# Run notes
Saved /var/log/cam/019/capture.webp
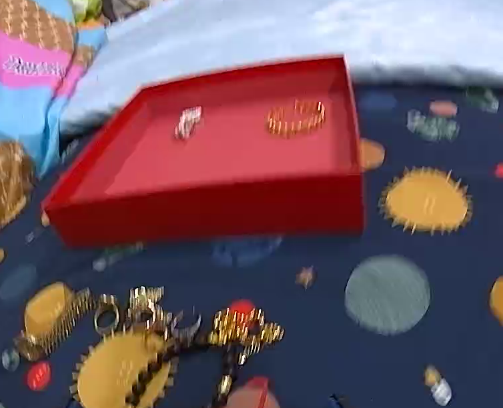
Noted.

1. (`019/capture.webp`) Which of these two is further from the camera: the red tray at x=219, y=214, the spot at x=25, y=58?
spot at x=25, y=58
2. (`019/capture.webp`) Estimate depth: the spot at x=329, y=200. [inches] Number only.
10.1
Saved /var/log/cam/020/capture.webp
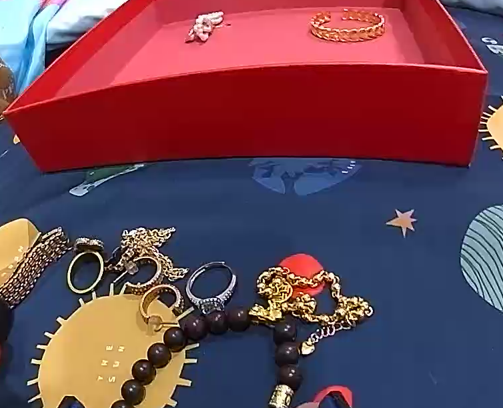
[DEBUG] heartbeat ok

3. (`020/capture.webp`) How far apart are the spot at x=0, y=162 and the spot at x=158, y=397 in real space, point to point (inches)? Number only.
9.2
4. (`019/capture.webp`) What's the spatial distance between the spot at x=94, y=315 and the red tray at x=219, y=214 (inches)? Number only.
4.3
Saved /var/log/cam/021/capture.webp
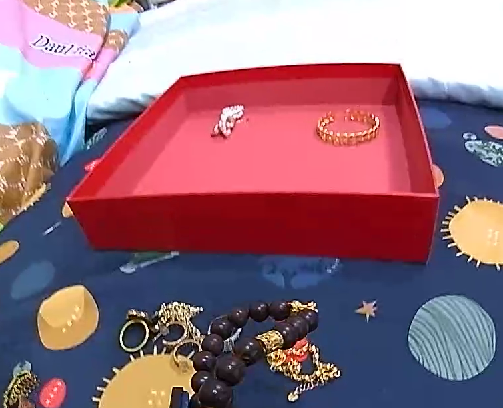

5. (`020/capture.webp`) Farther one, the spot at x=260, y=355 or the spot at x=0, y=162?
spot at x=0, y=162
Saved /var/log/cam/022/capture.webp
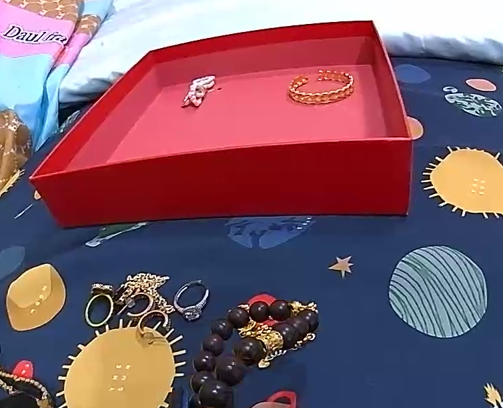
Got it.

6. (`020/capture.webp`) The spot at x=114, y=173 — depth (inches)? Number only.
8.4
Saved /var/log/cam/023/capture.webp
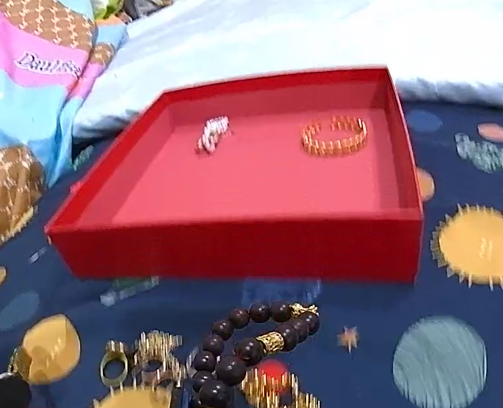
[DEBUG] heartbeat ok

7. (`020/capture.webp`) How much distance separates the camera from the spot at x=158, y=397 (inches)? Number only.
4.9
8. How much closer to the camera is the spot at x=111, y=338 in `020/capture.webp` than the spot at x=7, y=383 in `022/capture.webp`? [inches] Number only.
1.7
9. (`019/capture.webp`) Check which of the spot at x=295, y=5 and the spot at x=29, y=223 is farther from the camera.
spot at x=295, y=5
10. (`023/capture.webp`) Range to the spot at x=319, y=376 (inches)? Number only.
7.5
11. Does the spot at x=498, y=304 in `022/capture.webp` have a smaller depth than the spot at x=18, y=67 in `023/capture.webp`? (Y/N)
Y
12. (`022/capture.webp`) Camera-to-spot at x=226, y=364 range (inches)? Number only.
4.8
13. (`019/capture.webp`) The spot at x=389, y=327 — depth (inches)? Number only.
8.3
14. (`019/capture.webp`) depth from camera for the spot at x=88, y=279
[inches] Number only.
11.4
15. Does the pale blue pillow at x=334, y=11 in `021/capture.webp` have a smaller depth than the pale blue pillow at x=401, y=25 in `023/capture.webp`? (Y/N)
N
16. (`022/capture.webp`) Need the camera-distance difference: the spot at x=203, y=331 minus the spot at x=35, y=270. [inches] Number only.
-1.9
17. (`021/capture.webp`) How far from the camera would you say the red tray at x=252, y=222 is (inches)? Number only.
9.7
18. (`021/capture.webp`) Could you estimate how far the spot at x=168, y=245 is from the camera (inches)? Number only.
10.9
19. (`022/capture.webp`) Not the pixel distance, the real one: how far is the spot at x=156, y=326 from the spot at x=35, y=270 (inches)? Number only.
4.1
